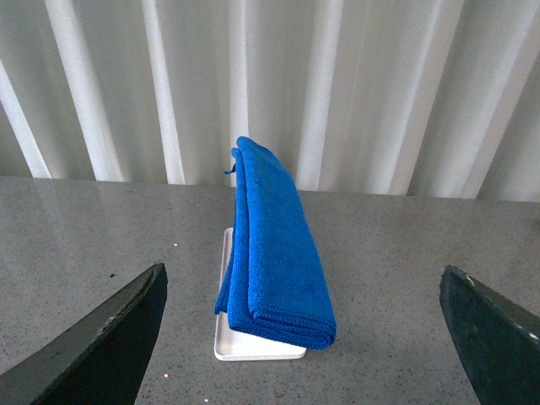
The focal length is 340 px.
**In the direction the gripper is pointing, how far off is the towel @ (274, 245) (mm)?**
About 189 millimeters.

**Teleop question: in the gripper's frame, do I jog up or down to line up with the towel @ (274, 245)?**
Down.

